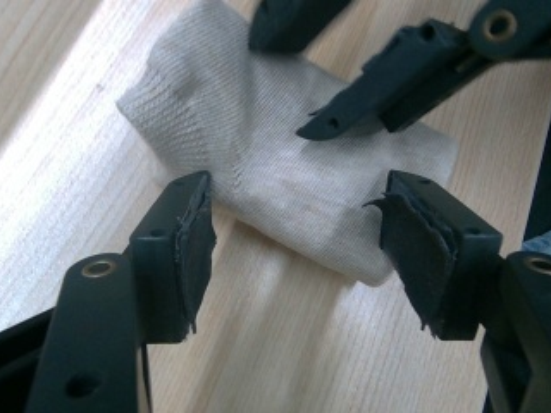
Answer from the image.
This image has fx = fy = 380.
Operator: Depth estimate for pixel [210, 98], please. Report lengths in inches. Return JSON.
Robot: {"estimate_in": 3.5}
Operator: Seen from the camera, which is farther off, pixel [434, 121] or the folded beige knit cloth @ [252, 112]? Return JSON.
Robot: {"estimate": "pixel [434, 121]"}
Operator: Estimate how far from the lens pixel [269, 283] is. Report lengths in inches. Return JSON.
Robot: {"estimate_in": 4.7}
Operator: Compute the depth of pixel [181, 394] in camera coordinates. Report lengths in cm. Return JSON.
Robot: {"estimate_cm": 11.0}
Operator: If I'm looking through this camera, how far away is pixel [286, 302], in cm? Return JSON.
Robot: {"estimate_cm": 12.0}
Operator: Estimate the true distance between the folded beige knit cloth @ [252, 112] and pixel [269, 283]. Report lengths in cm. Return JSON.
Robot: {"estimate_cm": 5.4}
